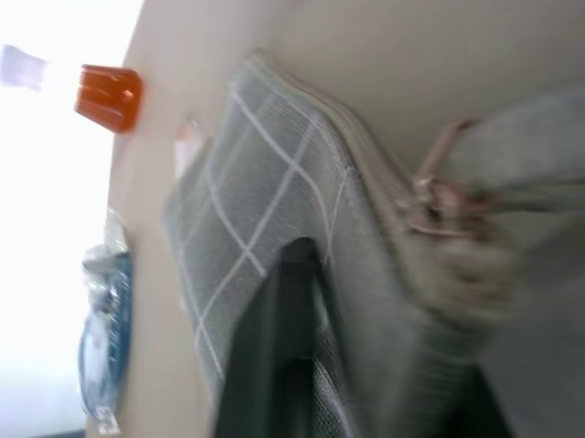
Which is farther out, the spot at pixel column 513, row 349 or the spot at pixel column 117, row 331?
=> The spot at pixel column 117, row 331.
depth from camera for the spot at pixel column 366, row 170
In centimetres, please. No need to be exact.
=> About 9 centimetres.
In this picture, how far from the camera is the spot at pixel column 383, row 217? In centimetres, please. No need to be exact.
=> About 7 centimetres.
